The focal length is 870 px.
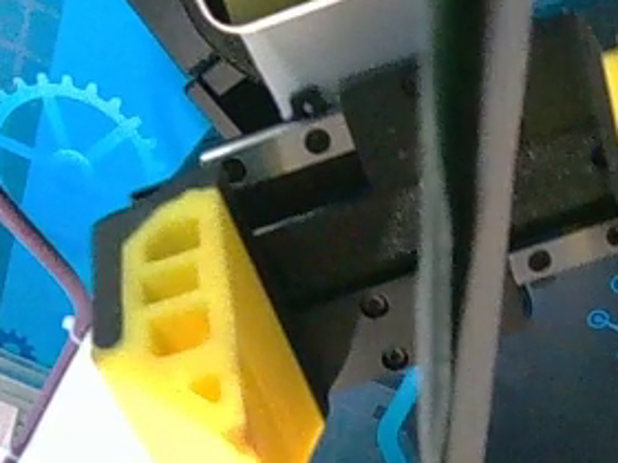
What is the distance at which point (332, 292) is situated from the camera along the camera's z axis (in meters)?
0.201

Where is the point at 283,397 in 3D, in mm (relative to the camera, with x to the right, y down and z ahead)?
(-5, 31, 160)

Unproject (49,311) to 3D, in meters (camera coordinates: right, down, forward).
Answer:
(-0.225, 0.073, 0.795)

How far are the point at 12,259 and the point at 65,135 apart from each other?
0.133m

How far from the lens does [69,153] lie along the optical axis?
0.721 meters

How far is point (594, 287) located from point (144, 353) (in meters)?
0.582

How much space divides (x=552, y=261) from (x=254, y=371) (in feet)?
0.285

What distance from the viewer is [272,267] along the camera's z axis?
0.197 metres

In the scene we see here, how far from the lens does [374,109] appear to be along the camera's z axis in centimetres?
18.0

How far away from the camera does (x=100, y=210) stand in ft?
2.422

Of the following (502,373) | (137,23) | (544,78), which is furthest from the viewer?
(502,373)

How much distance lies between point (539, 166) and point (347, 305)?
0.174ft

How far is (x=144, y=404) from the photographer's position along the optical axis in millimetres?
138

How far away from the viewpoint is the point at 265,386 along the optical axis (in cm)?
14.9

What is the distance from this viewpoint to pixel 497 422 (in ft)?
2.426

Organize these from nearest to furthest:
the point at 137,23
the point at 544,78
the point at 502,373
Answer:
the point at 544,78, the point at 137,23, the point at 502,373

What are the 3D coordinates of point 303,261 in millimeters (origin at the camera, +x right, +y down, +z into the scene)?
(-1, 7, 198)

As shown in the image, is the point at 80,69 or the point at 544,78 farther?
the point at 80,69

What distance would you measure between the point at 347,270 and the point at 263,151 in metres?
0.032

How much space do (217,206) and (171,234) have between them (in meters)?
0.010

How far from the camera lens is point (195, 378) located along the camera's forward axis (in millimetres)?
136

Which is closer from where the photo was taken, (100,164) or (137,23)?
(137,23)

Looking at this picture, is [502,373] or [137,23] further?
[502,373]
